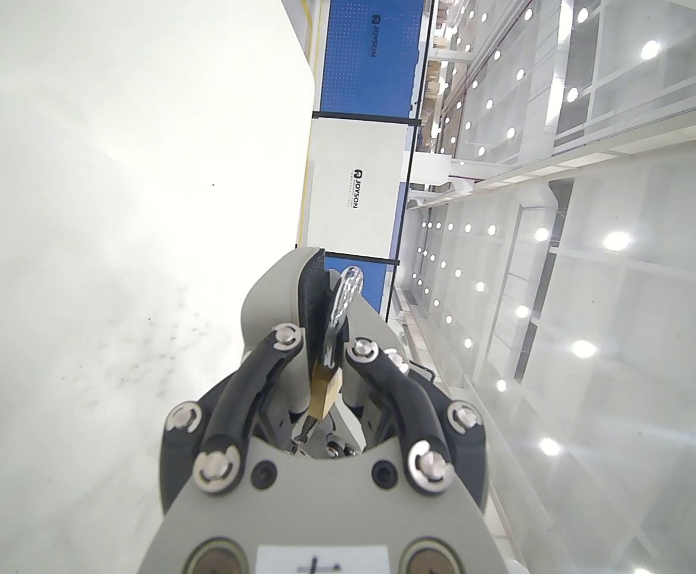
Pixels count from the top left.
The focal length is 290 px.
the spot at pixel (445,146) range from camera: 1064 centimetres
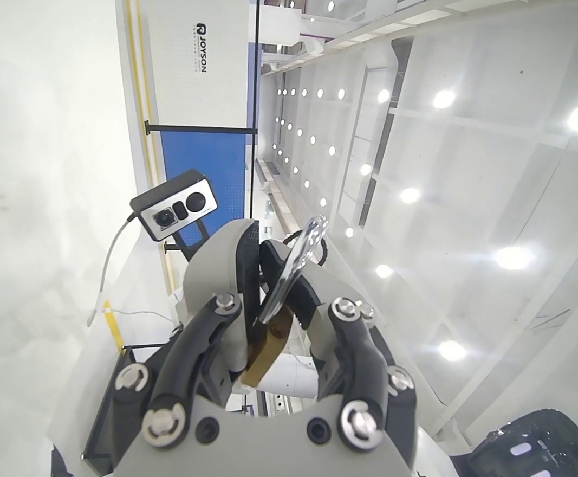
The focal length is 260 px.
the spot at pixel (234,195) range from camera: 300 centimetres
